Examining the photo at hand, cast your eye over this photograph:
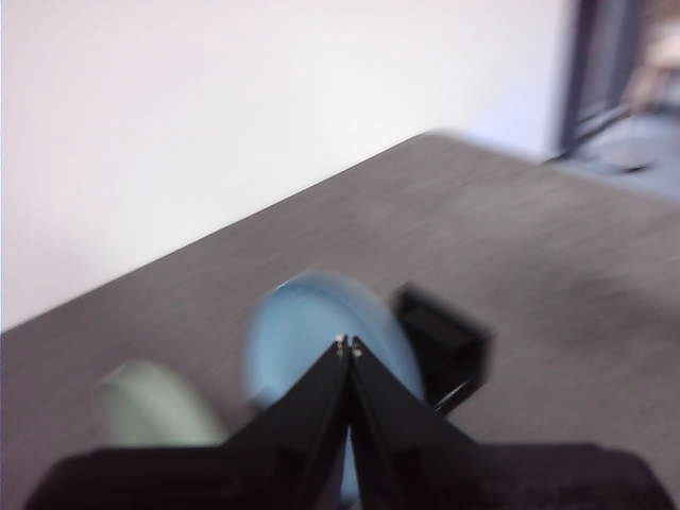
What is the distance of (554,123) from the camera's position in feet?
4.89

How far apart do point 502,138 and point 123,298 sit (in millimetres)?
1042

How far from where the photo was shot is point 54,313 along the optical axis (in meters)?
0.66

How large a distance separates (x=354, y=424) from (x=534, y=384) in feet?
1.58

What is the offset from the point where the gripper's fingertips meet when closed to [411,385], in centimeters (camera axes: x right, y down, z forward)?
(6.3, 10.2, 34.8)

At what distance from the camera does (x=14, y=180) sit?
22.72 inches

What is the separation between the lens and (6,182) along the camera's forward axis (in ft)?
1.88

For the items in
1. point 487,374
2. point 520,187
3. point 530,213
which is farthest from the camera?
point 520,187

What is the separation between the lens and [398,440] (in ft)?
0.26

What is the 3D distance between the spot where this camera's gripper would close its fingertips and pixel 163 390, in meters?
0.27

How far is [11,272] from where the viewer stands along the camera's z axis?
61.4 centimetres

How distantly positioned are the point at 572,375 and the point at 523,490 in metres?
0.55

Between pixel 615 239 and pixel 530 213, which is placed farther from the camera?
pixel 530 213

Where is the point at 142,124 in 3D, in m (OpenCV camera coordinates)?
(-0.277, -0.177, 0.654)

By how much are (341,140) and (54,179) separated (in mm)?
484

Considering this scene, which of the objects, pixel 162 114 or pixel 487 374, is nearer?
pixel 487 374

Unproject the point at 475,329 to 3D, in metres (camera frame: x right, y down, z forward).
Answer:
(0.131, 0.076, 0.495)

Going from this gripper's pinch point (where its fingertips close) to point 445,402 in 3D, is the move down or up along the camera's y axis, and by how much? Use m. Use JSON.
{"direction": "down", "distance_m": 0.124}

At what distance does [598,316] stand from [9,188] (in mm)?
736

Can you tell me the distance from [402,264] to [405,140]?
16.80 inches

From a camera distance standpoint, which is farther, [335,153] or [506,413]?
[335,153]

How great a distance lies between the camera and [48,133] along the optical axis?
0.58 metres

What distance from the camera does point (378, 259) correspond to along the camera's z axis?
71.8cm

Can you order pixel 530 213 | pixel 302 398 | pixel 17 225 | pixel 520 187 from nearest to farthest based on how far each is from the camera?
pixel 302 398, pixel 17 225, pixel 530 213, pixel 520 187

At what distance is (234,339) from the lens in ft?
1.99

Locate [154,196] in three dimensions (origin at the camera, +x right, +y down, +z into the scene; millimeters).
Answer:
(-282, -87, 706)

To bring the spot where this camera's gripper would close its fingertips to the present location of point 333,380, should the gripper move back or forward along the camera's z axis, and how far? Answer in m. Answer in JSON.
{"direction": "back", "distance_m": 0.030}
